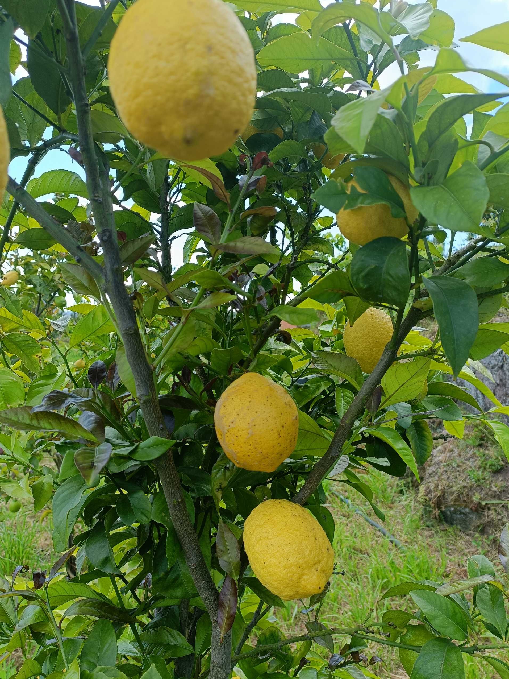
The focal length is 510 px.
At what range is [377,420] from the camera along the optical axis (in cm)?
61

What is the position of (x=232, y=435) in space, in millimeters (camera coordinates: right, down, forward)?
(-21, 92, 497)

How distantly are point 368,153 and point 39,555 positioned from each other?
2372 millimetres

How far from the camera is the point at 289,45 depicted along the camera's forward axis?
0.54 meters

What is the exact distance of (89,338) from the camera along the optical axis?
2.61ft

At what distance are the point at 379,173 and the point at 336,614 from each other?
189 centimetres

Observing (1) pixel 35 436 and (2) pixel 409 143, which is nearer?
(2) pixel 409 143

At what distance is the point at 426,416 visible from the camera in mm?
761

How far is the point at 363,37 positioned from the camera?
0.59 meters

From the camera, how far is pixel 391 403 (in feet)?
1.92

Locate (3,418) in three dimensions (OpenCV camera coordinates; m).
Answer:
(-0.25, 0.08, 0.52)

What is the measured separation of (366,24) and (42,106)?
0.40 metres

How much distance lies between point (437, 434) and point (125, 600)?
2.44 m

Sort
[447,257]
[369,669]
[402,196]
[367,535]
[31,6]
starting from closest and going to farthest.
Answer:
[31,6] < [402,196] < [447,257] < [369,669] < [367,535]

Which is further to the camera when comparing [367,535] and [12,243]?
[367,535]

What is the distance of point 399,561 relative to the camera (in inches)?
87.5

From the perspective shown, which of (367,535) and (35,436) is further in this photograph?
(367,535)

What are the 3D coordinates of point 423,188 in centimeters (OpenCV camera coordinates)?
(12, -11, 37)

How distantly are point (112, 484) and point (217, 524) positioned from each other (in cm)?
18

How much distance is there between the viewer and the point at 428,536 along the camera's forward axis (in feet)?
8.19

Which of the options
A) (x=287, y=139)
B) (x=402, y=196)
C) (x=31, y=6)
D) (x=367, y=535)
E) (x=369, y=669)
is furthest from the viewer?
(x=367, y=535)

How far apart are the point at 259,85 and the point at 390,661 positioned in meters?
1.90

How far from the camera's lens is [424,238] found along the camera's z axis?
49cm
